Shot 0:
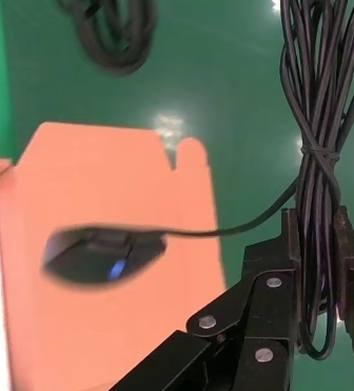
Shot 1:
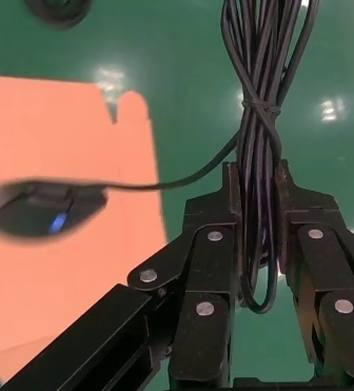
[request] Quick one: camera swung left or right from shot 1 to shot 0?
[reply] Left.
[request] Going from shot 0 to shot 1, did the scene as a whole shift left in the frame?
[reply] Yes.
